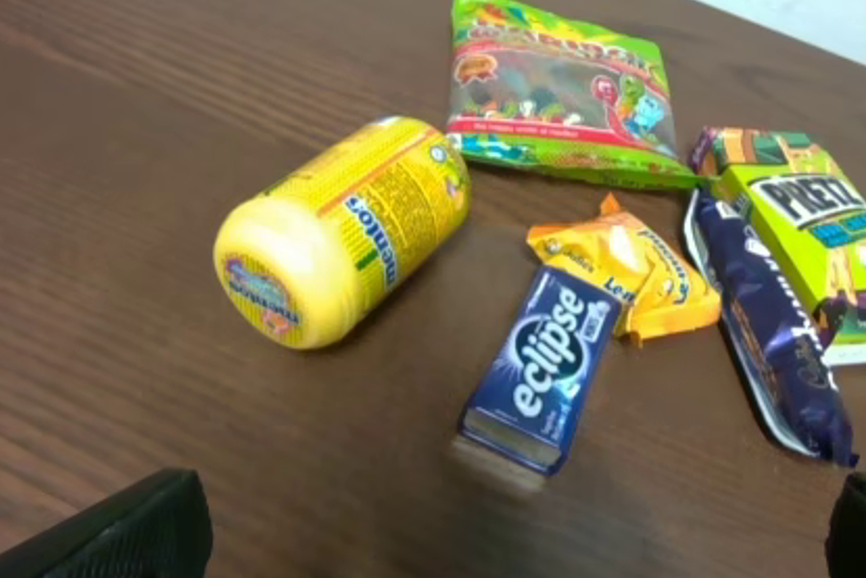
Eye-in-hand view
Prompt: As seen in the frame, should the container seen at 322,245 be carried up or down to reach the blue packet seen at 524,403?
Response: down

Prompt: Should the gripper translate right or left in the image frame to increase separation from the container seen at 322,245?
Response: right

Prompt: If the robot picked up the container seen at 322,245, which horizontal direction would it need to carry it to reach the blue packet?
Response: right

